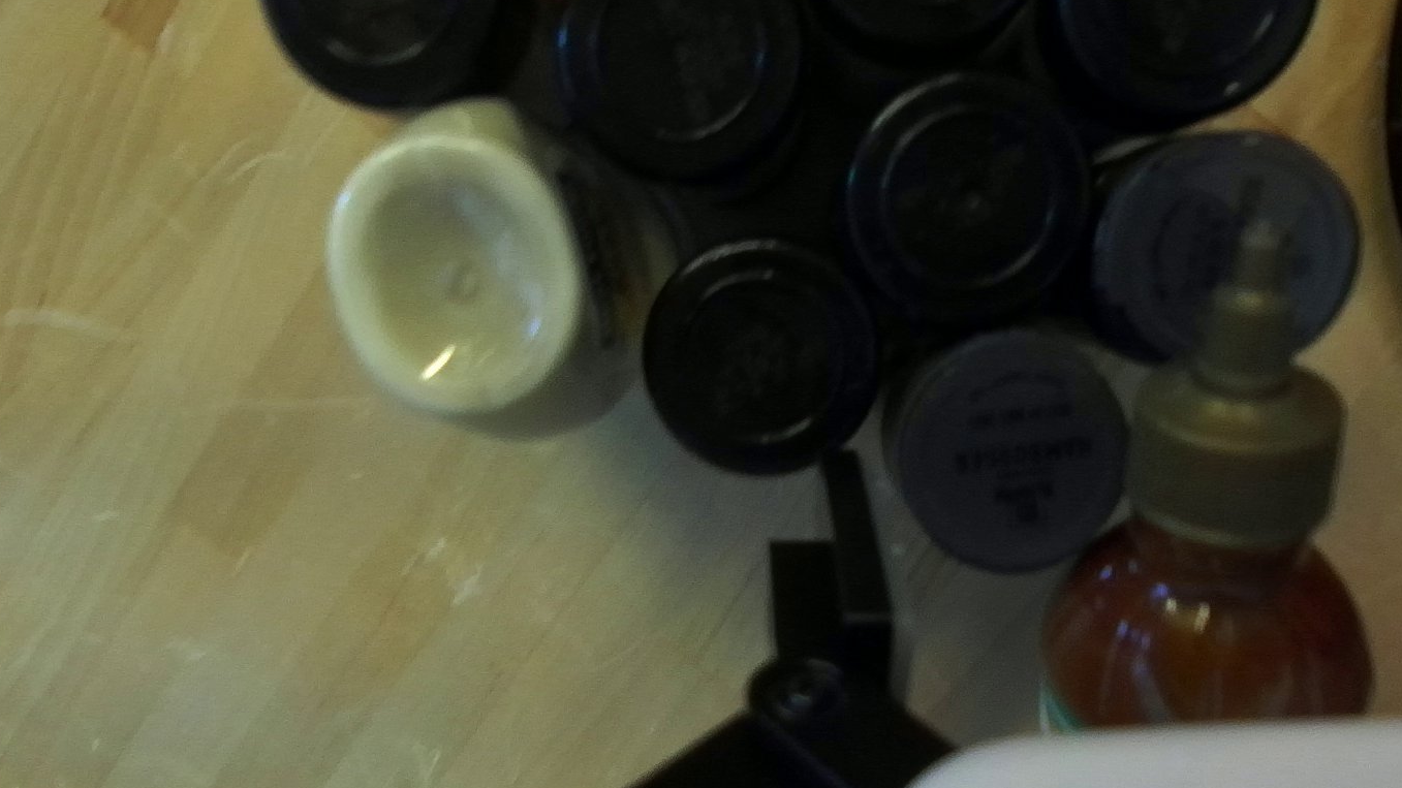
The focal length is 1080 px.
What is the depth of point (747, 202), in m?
0.210
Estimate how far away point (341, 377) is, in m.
0.311
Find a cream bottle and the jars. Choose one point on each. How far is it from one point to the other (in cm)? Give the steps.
Cream bottle: at (462, 277), depth: about 16.9 cm
Jars: at (968, 193), depth: about 18.9 cm
Gap across the image: about 8.5 cm
Depth gap = 18.9 - 16.9 = 2.0 cm
Straight-line distance = sqrt(gap across the image^2 + depth gap^2) = sqrt(8.5^2 + 2.0^2) = 8.7 cm
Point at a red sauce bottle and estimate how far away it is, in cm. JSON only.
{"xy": [1205, 630], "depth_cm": 18.5}
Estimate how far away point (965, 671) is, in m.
0.318
